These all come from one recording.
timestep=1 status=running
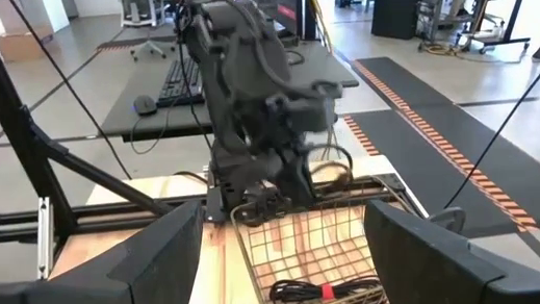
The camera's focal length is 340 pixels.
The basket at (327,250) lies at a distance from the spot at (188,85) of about 75.2 cm.
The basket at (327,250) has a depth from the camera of 65.4 cm.
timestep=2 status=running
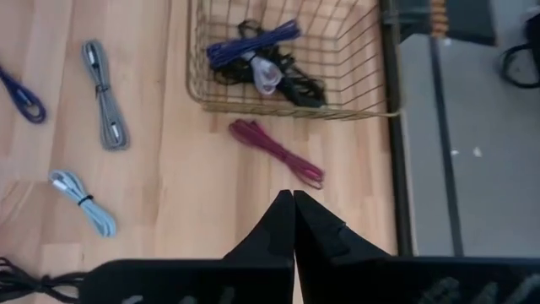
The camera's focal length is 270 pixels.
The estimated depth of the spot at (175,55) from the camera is 43.0 cm.
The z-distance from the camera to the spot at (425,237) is 146.4 cm.
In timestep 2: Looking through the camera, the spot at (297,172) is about 44.3 cm away.
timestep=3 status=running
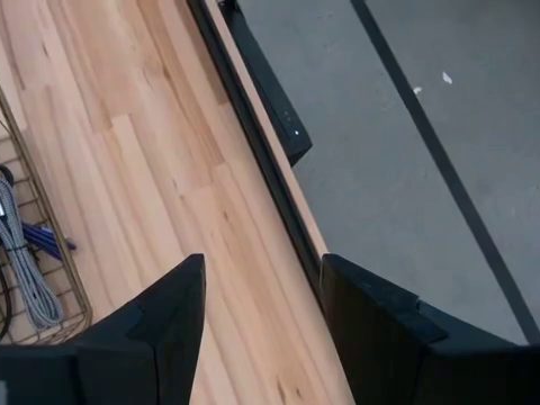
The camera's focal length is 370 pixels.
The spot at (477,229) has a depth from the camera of 155.1 cm.
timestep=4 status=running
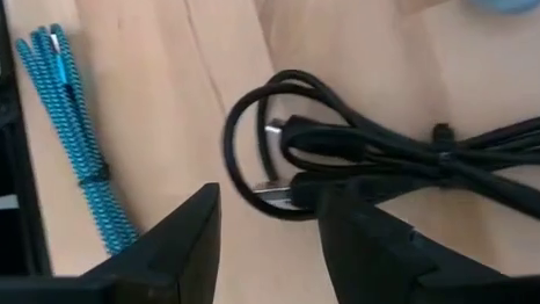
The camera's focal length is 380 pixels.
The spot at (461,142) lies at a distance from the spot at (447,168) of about 0.9 cm.
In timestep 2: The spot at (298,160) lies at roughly 43.9 cm from the camera.
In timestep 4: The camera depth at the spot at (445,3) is 11.8 cm.
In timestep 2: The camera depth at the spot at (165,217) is 38.6 cm.
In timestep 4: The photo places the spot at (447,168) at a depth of 11.4 cm.
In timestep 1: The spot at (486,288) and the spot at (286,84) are 32.4 cm apart.
